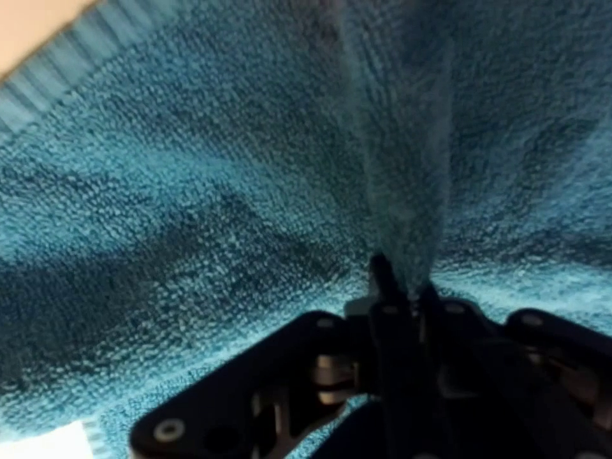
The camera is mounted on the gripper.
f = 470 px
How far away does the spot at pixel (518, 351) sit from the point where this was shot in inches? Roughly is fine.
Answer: 4
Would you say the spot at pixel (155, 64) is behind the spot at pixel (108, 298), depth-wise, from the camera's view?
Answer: No.
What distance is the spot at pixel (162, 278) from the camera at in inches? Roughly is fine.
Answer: 6
